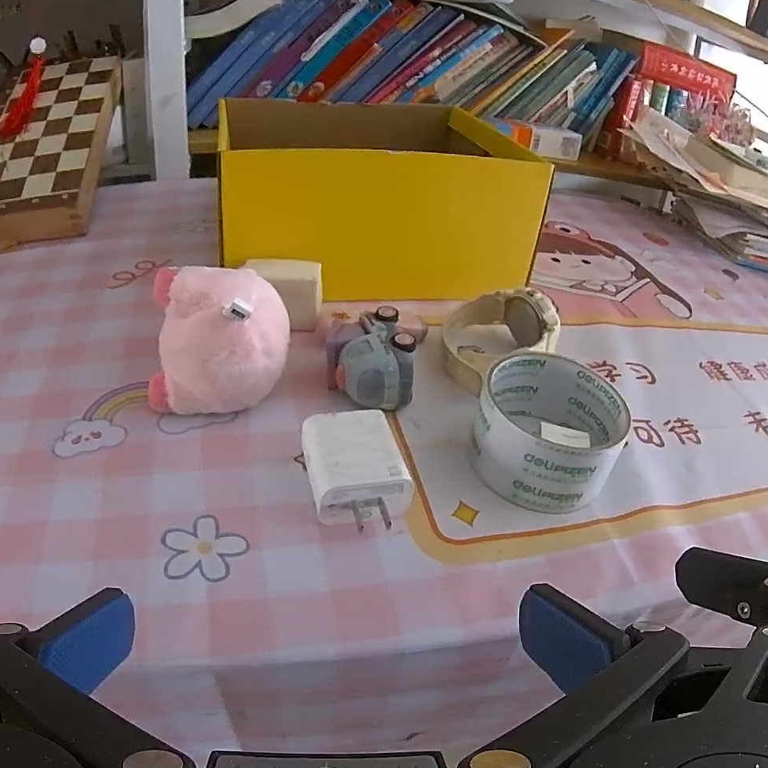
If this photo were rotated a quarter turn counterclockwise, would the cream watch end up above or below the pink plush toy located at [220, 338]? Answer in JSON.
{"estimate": "above"}

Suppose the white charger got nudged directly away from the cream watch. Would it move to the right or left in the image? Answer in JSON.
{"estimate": "left"}

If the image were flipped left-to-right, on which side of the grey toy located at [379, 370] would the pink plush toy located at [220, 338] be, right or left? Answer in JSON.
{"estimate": "right"}

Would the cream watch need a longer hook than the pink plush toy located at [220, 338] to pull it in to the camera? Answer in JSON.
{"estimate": "yes"}

